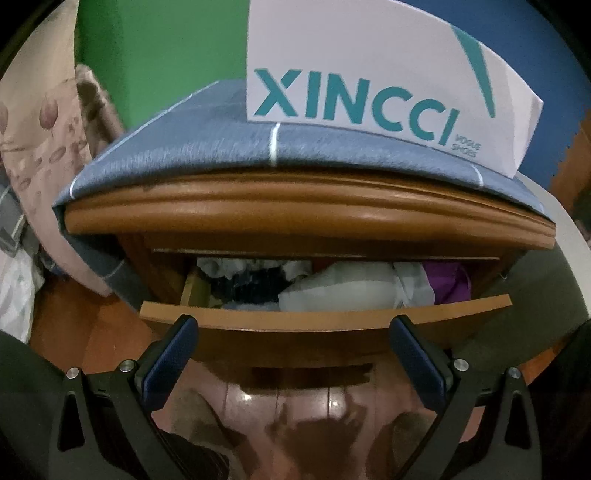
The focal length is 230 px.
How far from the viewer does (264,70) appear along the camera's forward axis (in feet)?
0.368

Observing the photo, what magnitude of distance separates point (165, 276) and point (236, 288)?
0.084 m

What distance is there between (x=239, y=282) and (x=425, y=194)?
21.1cm

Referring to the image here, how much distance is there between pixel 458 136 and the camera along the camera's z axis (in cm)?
13.1

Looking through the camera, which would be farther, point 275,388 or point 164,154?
point 275,388

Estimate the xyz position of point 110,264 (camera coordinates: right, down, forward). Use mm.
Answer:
(-167, 13, 157)

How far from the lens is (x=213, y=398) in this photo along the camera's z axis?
17.43 inches

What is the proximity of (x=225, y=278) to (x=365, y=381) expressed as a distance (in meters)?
0.456

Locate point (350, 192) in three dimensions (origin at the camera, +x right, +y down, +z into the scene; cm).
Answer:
(2.6, -2.7, 10.1)

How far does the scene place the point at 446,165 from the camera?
0.097m

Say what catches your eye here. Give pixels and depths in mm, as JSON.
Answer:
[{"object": "floor", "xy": [296, 406], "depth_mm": 449}, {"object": "brown wooden nightstand", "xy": [307, 218], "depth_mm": 103}, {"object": "white shoe box", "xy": [369, 74], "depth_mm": 110}]

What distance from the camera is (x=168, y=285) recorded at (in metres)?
0.205

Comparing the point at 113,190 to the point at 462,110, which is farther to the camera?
the point at 462,110

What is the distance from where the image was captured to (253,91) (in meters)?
0.123

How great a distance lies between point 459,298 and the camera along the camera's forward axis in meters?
0.235

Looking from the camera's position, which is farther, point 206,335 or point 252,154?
point 206,335

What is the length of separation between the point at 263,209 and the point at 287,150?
0.093ft

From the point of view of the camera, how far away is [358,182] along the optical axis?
0.330 ft
